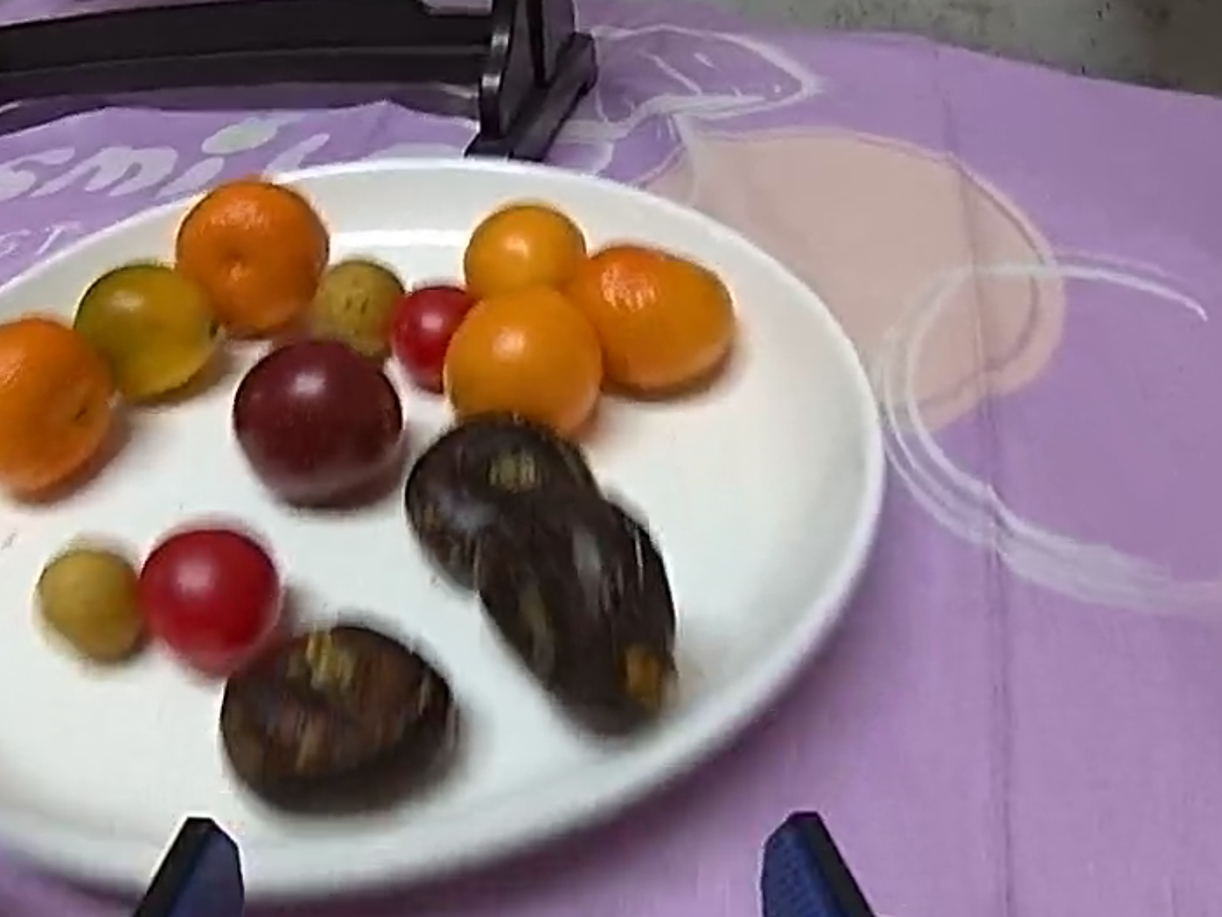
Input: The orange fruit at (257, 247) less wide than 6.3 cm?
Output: yes
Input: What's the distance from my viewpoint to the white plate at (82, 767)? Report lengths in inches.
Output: ~8.1 in
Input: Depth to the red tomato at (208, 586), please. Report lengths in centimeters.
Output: ~20.8 cm
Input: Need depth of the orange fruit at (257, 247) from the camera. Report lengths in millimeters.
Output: ~291 mm
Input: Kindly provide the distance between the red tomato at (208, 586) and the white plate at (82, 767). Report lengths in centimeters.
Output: ~4.6 cm
